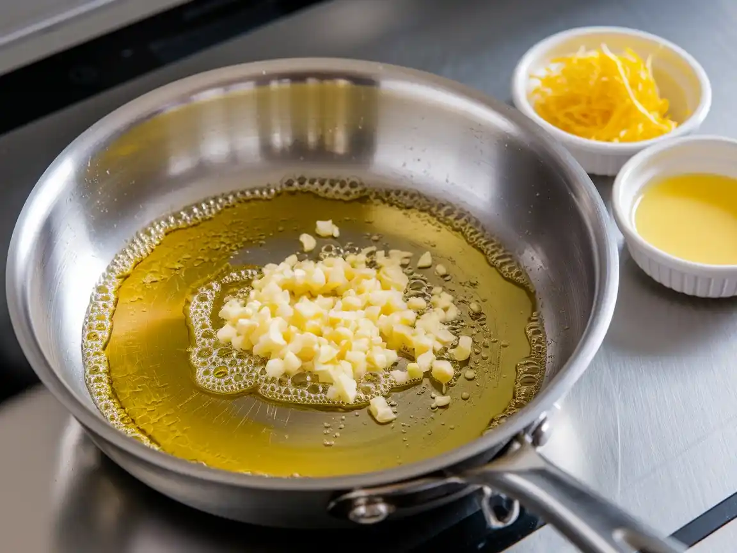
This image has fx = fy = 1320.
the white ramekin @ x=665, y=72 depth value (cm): 65.7
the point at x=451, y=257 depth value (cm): 58.9
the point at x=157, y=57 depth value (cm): 70.2
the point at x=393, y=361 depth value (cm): 54.0
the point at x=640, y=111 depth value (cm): 61.8
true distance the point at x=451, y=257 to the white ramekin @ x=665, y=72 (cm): 16.0
